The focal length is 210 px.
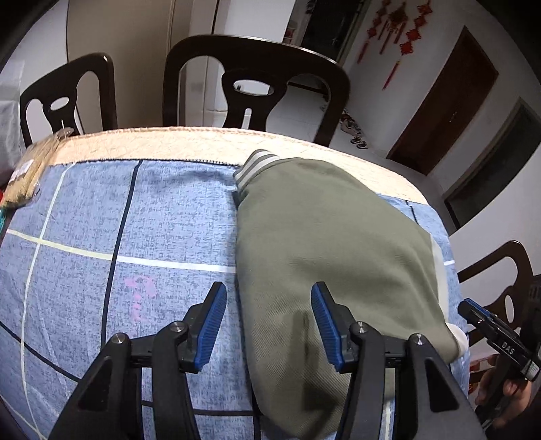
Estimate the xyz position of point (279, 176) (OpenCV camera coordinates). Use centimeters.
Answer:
(1.2, -5.5, 20.5)

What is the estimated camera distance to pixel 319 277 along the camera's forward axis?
14.1 cm

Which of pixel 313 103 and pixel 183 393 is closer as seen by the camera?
pixel 183 393

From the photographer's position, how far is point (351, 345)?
0.07 meters

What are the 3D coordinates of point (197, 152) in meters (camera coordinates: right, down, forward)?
(-0.106, -0.119, 0.287)

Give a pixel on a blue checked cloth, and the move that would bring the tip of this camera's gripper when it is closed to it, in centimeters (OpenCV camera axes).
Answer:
(118, 220), offset (-18.4, -4.8, 7.8)

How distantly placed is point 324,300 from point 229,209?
186mm

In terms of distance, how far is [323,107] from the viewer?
7.680 feet

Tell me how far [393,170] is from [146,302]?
7.862 ft

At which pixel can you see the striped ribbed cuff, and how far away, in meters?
(252, 167), 0.231 meters

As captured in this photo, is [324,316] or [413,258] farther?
[413,258]

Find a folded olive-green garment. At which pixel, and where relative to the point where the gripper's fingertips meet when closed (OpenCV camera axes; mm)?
[324,244], offset (44, -25, 25)

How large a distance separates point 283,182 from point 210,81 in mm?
1145

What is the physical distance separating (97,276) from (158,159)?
0.594 ft

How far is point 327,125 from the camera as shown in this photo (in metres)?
0.40

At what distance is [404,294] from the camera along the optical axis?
0.14m

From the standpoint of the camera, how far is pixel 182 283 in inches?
7.68

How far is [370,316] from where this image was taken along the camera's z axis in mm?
125

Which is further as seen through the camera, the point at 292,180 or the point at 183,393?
the point at 292,180

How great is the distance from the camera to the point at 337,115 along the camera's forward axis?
1.254ft
